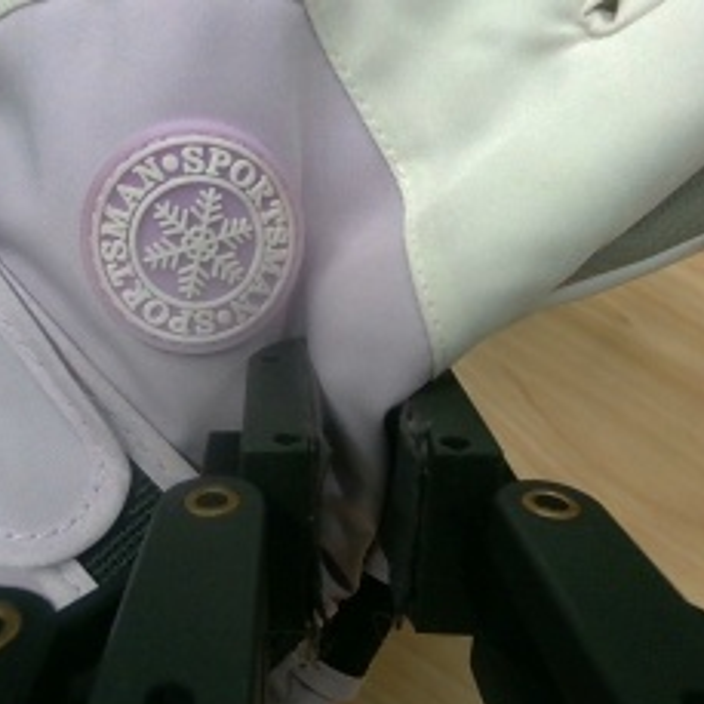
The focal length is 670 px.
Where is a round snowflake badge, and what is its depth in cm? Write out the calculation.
Position in the image: (192, 229)
Edge pixels: (118, 161), (270, 313)
Apparent size = sqrt((270 - 118)**2 + (313 - 161)**2) = 215 px
Real size ~ 2.5 cm
Depth = focal length * real size / apparent size = 670 * 2.5 / 215 = 7.8 cm
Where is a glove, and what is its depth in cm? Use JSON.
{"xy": [345, 176], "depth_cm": 8.0}
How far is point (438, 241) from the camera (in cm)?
7.8
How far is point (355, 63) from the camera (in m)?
0.080
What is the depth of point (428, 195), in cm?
7.8
